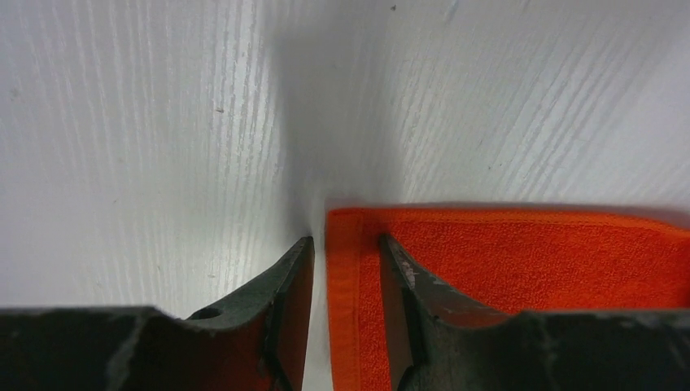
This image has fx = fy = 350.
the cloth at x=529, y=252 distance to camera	150 millimeters
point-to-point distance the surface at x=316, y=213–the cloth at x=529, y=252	93 millimeters
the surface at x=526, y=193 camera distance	136 millimeters
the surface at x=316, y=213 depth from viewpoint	137 millimeters
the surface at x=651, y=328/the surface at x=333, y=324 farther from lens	The surface at x=333, y=324
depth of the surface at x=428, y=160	126 millimeters
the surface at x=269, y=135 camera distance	117 millimeters
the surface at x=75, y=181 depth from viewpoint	124 millimeters
